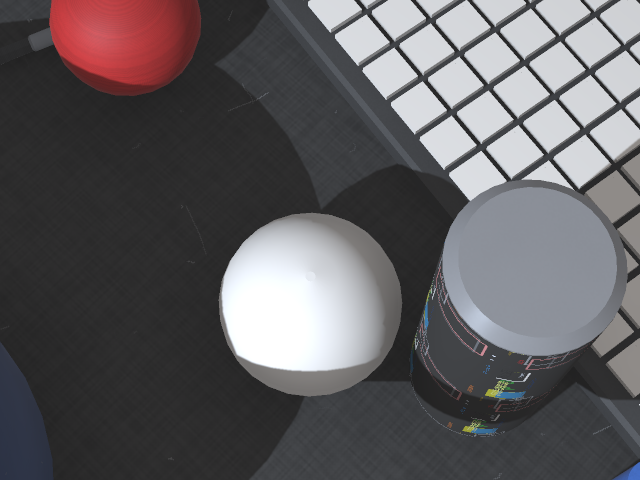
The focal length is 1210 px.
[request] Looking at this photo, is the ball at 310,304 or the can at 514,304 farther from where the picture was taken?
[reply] ball
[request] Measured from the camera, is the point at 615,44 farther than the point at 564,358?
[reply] Yes
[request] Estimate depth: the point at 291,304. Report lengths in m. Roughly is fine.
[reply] 0.41
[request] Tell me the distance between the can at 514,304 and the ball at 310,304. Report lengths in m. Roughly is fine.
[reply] 0.09
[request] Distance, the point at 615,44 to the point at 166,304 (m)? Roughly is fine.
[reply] 0.21
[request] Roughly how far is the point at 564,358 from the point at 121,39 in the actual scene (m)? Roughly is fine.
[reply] 0.22
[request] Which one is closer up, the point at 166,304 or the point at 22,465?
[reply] point at 22,465
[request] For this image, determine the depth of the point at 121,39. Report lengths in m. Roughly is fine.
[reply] 0.46
